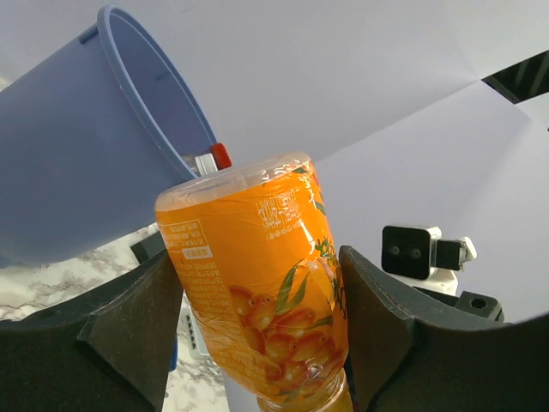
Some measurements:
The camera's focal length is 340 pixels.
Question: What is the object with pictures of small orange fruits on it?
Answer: It is a drink bottle with an orange label, held upside down.

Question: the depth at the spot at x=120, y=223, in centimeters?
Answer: 38.2 centimeters

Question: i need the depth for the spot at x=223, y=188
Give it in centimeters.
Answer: 10.2 centimeters

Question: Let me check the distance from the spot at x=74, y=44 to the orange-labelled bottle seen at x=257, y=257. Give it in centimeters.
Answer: 34.2 centimeters

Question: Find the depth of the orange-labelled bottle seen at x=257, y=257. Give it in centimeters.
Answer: 10.4 centimeters

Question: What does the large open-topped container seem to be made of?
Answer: Smooth plastic

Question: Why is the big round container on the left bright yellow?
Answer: It isn't yellow; the big round container is blue.

